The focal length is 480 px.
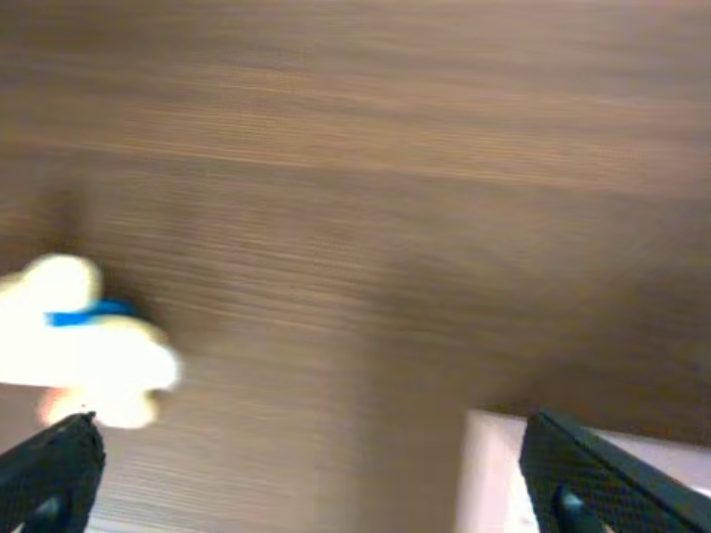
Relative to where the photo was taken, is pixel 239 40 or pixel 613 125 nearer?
pixel 613 125

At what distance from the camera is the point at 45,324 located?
0.263 m

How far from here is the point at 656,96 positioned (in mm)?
313

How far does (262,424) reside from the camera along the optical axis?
303 mm

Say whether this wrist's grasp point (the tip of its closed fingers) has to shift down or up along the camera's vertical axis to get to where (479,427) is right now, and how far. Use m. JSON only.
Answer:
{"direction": "down", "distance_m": 0.063}

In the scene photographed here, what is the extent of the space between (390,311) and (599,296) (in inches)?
4.92

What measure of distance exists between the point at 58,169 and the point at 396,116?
246mm

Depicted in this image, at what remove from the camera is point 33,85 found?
0.344m

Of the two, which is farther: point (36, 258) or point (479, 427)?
point (36, 258)

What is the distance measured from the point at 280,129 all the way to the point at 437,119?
0.344ft

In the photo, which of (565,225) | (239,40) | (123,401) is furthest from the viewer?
(239,40)

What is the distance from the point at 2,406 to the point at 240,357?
17.7cm

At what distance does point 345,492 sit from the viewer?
0.969 feet

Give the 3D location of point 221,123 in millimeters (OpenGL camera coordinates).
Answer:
(-94, 100, -330)

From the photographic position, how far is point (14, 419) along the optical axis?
31.3 centimetres

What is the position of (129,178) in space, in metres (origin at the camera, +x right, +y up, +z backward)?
(-0.161, 0.063, -0.330)

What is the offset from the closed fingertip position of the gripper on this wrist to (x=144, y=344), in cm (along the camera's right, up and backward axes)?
(-11.5, -1.2, -17.7)

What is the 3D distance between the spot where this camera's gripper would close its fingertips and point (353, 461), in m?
0.220

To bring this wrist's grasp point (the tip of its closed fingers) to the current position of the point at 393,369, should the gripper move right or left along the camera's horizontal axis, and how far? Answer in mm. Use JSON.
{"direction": "right", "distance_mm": 32}

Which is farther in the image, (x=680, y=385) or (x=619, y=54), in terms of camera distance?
(x=619, y=54)

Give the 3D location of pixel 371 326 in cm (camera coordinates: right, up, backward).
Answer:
(0.9, -3.8, -30.7)

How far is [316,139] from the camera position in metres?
0.324

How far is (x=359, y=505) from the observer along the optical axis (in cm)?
29.4

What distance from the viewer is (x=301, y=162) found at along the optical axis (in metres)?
0.323

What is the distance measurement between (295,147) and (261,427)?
0.610 ft

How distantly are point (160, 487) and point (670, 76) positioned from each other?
416 millimetres

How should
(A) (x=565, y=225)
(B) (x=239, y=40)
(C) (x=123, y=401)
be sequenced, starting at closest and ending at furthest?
(C) (x=123, y=401) < (A) (x=565, y=225) < (B) (x=239, y=40)
